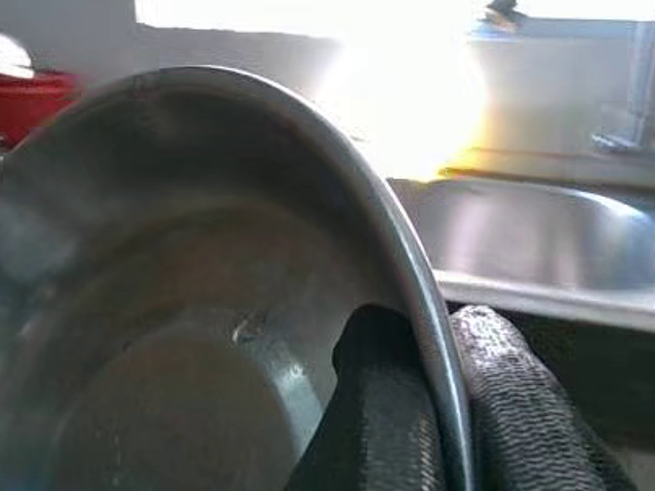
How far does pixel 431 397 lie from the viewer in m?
0.07

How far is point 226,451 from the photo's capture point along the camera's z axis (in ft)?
0.46

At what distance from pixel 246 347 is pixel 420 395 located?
0.08 metres

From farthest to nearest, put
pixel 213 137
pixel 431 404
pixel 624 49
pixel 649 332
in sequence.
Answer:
pixel 624 49
pixel 649 332
pixel 213 137
pixel 431 404

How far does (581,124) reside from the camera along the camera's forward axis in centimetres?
87.0

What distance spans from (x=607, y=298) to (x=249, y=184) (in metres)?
0.34

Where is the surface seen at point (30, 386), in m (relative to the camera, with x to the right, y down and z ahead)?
(-0.080, 0.038, 0.183)

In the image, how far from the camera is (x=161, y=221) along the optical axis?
16.8cm

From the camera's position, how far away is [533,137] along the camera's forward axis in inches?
35.39

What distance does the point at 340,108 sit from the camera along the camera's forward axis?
0.99 meters

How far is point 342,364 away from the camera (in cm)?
7.9

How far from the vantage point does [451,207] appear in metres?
0.90

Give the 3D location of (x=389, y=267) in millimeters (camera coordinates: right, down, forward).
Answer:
(8, 3, 85)

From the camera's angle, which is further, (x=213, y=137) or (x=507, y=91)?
(x=507, y=91)

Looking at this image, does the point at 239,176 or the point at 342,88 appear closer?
the point at 239,176

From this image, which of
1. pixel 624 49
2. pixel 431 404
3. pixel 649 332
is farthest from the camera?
pixel 624 49

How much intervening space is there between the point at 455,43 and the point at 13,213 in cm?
83.5

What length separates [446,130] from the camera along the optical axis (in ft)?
3.11

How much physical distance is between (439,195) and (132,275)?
2.491 ft

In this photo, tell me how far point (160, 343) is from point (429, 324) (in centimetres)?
10.7

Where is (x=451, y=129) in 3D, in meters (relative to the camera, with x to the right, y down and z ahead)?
(0.178, -0.166, 0.943)

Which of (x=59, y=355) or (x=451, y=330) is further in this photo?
(x=59, y=355)

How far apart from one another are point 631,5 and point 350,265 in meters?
0.91
